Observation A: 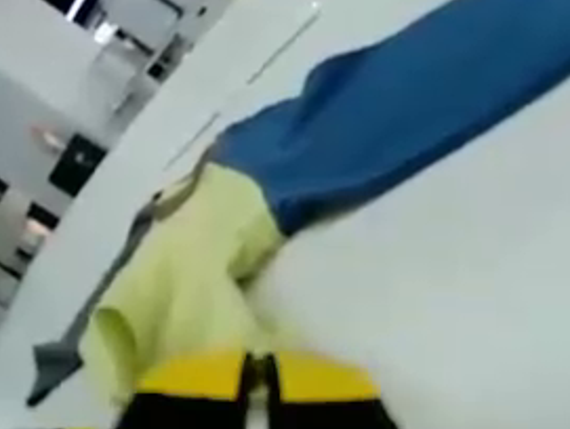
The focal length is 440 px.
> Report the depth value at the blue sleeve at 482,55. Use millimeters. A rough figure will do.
199mm
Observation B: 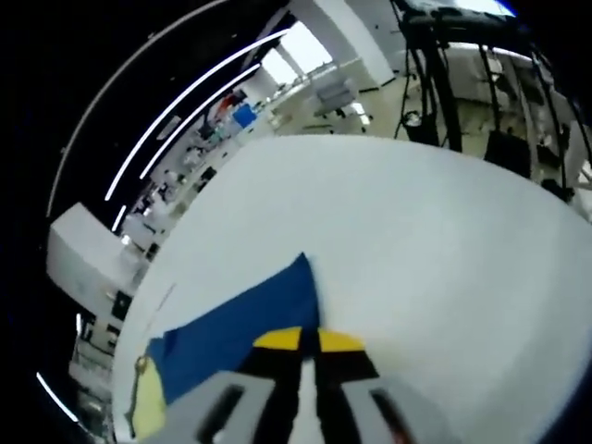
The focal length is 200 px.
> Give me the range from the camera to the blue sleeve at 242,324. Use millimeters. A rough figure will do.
177mm
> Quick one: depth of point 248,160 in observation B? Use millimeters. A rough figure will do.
596mm
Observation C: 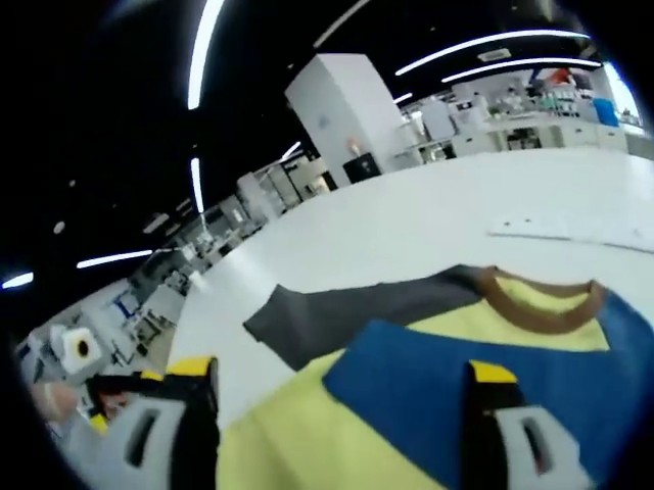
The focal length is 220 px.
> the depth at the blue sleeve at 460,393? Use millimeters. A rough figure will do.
101mm
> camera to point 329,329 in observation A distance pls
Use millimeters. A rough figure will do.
191mm
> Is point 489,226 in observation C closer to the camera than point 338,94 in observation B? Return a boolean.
true
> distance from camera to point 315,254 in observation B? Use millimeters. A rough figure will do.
159mm
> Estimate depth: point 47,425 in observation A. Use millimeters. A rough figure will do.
424mm
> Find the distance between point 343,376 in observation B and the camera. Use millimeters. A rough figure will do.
58mm
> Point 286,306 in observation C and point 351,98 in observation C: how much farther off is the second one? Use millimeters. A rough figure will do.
1749mm
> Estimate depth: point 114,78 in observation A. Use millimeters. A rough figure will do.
2686mm
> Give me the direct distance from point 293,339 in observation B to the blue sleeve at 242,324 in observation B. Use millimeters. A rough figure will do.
112mm
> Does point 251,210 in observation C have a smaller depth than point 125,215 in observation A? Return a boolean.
false
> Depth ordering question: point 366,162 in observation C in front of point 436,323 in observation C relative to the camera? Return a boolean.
false
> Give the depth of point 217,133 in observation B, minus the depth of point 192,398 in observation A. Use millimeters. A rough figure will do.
4692mm
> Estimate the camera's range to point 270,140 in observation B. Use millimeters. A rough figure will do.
610mm
